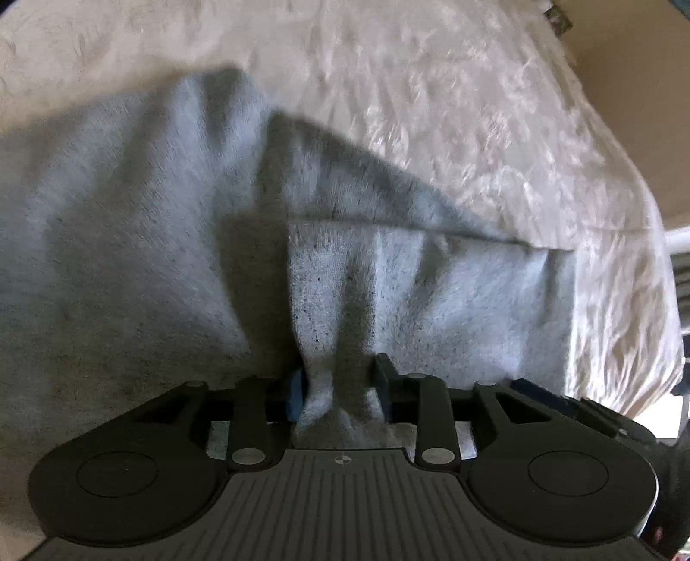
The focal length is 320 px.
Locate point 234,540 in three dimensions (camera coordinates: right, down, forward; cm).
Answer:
(-1.8, 4.0, 3.9)

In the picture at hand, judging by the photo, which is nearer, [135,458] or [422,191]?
[135,458]

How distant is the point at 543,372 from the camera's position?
9.41 inches

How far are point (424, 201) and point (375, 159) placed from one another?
1.57 inches

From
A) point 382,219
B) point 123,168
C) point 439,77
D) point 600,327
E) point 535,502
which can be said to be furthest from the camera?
point 600,327

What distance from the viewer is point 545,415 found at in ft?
0.235

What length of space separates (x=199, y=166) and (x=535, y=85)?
60.7 centimetres

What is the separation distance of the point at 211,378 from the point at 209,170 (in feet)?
0.317

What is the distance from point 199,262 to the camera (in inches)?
5.14

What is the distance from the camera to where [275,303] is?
0.144 meters

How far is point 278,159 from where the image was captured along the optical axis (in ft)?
0.509

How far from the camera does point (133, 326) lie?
11.5 cm

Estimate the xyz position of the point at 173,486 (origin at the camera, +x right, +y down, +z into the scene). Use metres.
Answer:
(-0.034, 0.038, 0.048)

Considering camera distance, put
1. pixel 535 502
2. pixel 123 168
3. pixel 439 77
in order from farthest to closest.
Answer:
pixel 439 77, pixel 123 168, pixel 535 502

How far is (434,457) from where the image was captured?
61 millimetres

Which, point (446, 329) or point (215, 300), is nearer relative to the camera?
point (215, 300)

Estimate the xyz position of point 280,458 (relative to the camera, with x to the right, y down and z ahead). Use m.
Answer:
(-0.014, 0.036, 0.063)

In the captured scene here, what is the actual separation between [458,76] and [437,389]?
33.7 centimetres

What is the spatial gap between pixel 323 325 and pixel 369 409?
4.8 centimetres

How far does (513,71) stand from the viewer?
1.230 ft

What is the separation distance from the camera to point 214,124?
0.438 ft

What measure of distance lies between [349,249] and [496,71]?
0.407 metres

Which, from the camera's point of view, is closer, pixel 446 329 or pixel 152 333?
pixel 152 333
